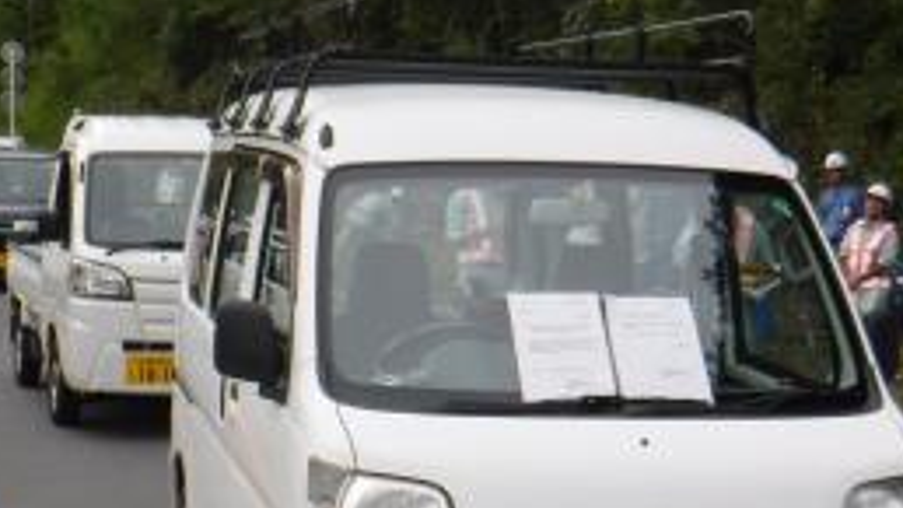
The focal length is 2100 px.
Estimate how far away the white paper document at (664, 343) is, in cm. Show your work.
Edge pixels: (610, 349), (704, 349)
True size ≈ 23.9 cm
Size in pixels = 704 − 610 = 94 px
Distance = focal length × true size / size in pixels = 2100 × 23.9 / 94 = 533.9 cm
